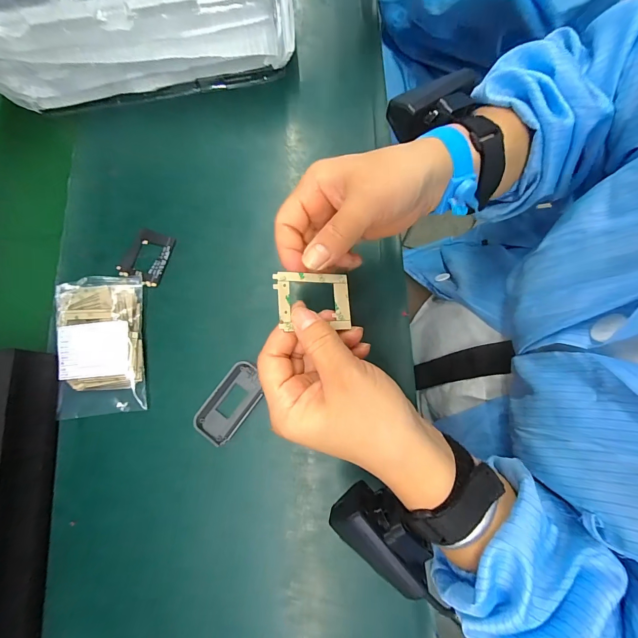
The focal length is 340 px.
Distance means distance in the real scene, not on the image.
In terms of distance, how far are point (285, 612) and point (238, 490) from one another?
104mm

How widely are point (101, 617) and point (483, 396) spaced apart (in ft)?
1.301

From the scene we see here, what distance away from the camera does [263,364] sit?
0.210m

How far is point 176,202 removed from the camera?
0.365m

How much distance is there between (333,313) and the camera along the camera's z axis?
23.3 centimetres

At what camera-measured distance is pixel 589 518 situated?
19.2 cm

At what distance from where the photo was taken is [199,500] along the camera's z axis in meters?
0.299

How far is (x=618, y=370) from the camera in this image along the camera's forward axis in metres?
0.180

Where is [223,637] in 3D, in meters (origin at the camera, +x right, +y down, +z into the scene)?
(-0.078, 0.261, 0.275)

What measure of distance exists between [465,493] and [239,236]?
30.1 cm

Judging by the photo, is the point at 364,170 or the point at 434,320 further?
the point at 434,320

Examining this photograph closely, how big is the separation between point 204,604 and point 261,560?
56 millimetres

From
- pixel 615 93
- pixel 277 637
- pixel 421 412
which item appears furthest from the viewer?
pixel 421 412

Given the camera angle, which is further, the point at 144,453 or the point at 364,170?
the point at 144,453

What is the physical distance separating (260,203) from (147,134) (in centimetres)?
15.8

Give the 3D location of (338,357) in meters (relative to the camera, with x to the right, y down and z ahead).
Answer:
(0.011, 0.023, 0.197)

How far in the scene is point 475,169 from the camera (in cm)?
24.5

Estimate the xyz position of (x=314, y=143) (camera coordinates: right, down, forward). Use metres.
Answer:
(-0.005, -0.197, 0.376)

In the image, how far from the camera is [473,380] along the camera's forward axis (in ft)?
1.155

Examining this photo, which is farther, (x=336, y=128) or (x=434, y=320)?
(x=434, y=320)

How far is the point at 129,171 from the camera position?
377 mm

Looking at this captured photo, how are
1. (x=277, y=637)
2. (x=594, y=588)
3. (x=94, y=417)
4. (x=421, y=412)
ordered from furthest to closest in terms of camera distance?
(x=421, y=412) > (x=94, y=417) > (x=277, y=637) > (x=594, y=588)

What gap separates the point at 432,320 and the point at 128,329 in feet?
1.142
